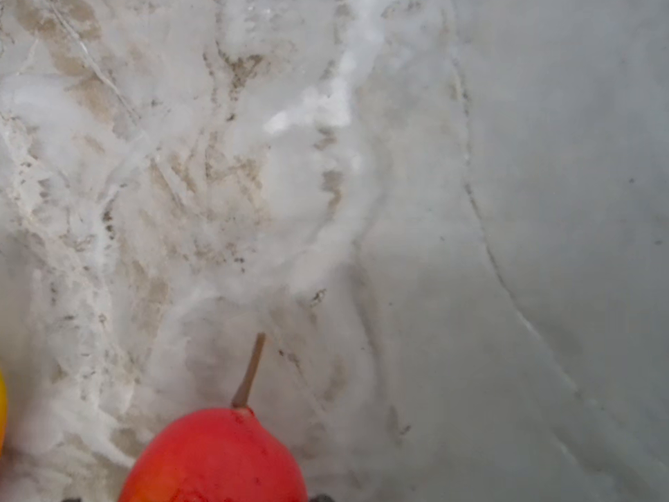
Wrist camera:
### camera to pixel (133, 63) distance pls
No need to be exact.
141 mm

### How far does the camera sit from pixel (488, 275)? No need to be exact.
140 mm

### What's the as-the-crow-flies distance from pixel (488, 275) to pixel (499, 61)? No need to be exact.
60 mm

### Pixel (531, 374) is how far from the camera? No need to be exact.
136 mm

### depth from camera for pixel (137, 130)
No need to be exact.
136 mm

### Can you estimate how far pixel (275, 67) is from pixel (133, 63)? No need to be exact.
46 mm

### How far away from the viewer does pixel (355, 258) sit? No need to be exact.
136 mm

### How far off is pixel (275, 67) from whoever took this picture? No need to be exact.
146 mm

